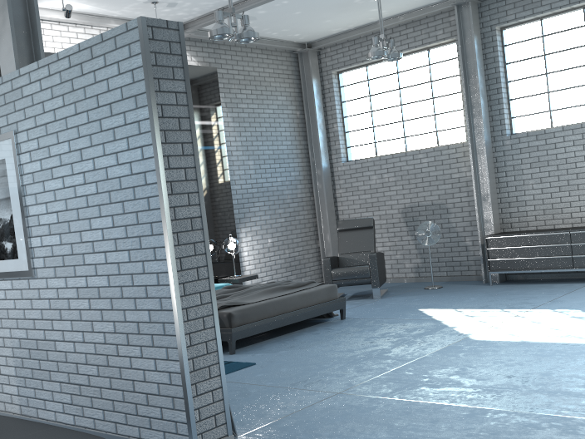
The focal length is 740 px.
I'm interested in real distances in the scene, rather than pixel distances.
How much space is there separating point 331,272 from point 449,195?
7.33 ft

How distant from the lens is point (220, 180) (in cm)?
1053

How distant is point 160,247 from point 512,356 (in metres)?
3.18

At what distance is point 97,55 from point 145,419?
7.16 feet

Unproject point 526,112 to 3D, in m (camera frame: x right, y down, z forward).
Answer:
(3.21, -1.46, 10.43)

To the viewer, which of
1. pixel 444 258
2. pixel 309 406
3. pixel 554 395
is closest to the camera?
pixel 554 395

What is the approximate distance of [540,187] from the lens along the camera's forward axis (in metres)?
10.2

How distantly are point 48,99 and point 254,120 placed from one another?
6.83m

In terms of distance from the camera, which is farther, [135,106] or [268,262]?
[268,262]

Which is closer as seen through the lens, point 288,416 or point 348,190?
point 288,416

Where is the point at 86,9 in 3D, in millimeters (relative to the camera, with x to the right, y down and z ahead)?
(-2458, -2505, 8769)

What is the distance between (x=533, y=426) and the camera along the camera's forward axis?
415 cm

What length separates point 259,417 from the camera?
16.0ft

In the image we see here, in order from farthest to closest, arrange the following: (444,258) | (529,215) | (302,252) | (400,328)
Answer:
(302,252)
(444,258)
(529,215)
(400,328)

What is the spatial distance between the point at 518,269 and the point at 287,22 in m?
4.69

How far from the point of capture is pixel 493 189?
10.4 metres

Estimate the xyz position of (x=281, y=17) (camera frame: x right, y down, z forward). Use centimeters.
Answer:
(-16, -280, 1036)

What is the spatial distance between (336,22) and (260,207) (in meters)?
2.96

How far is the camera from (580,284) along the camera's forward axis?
9343mm

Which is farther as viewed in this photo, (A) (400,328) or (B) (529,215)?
(B) (529,215)

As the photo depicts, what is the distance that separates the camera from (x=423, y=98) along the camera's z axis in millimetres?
11405

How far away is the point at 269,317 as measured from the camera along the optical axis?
765cm

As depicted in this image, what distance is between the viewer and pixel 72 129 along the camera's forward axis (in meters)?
4.55
